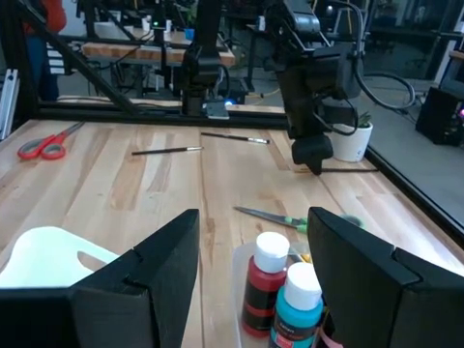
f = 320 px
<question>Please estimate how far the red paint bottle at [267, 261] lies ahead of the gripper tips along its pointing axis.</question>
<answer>10.7 cm.</answer>
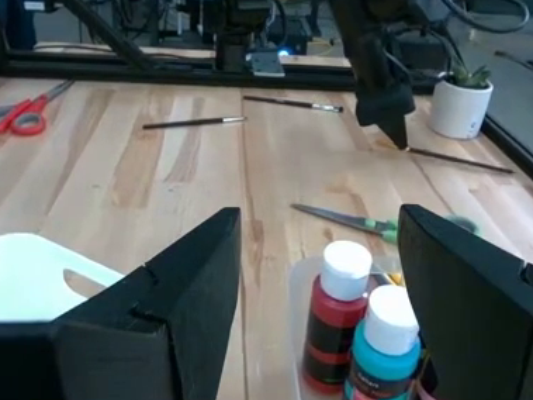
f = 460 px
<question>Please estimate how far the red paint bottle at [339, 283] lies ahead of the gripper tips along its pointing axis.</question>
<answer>10.7 cm.</answer>
